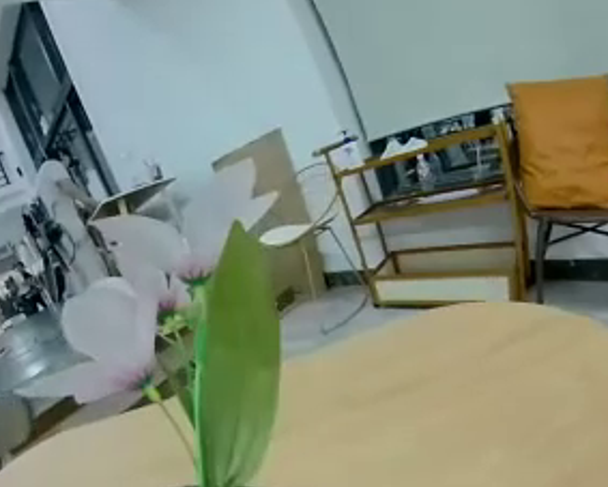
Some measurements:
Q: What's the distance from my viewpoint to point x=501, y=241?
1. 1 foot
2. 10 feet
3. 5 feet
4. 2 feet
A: 3
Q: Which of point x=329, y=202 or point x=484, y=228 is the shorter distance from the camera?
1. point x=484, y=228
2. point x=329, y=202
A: 1
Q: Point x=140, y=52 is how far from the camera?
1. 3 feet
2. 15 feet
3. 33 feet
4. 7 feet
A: 4
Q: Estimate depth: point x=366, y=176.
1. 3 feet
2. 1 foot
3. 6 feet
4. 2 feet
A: 3
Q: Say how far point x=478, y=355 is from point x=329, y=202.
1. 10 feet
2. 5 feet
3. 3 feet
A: 2
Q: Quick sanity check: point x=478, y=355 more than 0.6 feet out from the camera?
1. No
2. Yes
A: 2
